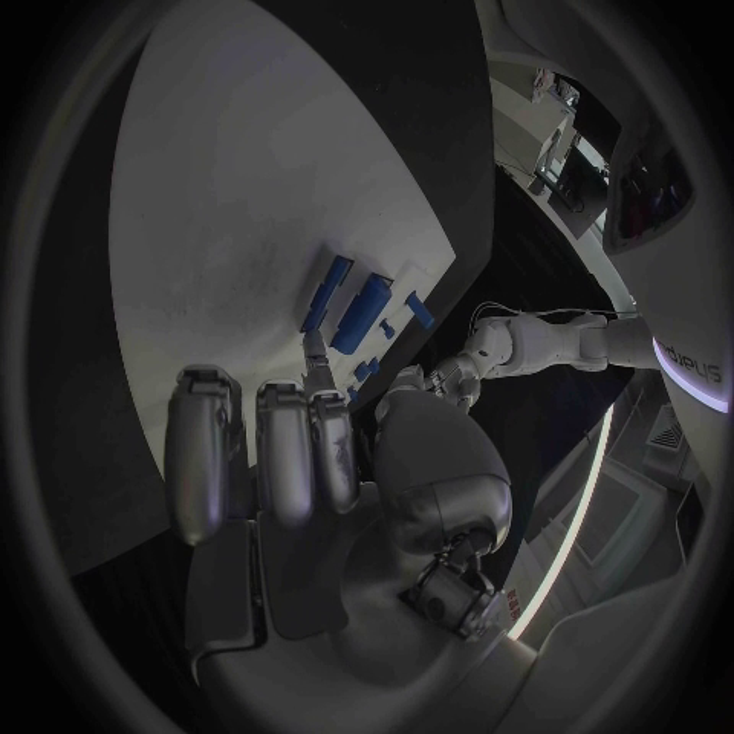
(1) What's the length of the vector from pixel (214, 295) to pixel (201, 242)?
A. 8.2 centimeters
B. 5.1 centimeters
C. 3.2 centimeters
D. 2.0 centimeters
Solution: C.
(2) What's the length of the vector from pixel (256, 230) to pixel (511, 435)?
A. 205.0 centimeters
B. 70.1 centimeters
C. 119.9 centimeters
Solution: C.
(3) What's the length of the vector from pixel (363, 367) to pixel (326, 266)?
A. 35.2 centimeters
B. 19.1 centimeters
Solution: B.
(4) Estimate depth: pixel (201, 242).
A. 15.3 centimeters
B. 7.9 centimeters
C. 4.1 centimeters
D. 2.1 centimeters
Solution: B.
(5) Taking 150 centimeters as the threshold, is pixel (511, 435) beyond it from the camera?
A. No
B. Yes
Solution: A.
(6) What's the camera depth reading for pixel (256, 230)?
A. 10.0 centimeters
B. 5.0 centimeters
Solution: A.
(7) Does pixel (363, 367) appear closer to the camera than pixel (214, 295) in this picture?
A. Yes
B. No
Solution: B.
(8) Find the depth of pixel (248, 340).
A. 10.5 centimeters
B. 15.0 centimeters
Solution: B.
